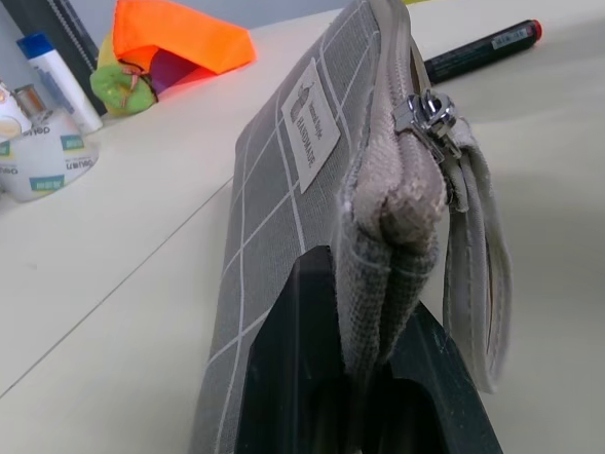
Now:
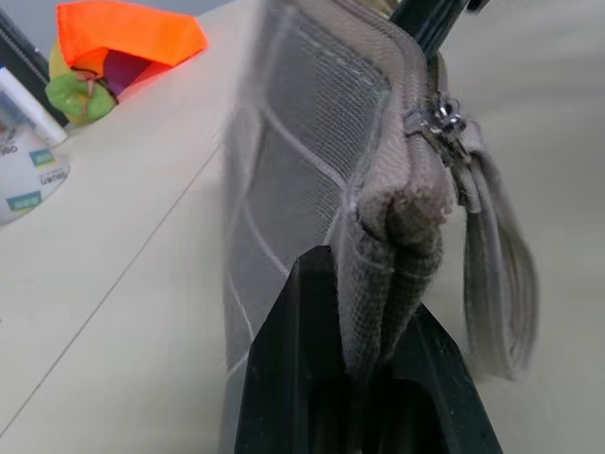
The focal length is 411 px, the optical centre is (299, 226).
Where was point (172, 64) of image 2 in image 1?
[217, 71]
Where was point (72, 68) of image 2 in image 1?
[120, 60]
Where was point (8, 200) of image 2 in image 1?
[31, 180]
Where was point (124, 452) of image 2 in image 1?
out of view
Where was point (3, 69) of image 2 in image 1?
[54, 51]
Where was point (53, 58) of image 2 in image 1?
[104, 48]
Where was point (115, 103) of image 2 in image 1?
[155, 100]
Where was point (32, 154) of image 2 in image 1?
[63, 138]
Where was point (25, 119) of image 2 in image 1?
[64, 103]
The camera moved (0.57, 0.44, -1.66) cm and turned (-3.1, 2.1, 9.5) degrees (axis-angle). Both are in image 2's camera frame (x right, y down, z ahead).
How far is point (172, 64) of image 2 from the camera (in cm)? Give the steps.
In image 1: (217, 71)
Lens distortion: small
Corrected for the turn = (217, 71) rotated by (3.1, -2.1, -9.5) degrees = (172, 61)
Parallax in y = 61 - 64 = -3 px, too small to triangulate
Depth by eye ~ 56.3 cm
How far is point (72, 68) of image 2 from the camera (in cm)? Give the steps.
In image 1: (120, 60)
Lens distortion: small
Corrected for the turn = (120, 60) rotated by (3.1, -2.1, -9.5) degrees = (70, 65)
Parallax in y = 65 - 68 = -3 px, too small to triangulate
Depth by eye ~ 54.0 cm
